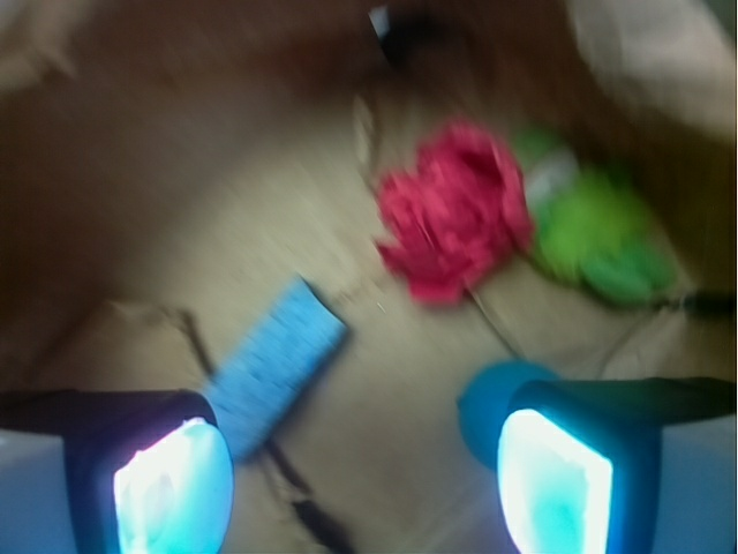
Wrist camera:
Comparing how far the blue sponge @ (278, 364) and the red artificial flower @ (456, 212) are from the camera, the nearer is the red artificial flower.
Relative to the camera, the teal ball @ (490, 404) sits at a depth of 0.124 metres.
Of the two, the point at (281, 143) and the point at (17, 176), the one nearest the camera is the point at (17, 176).
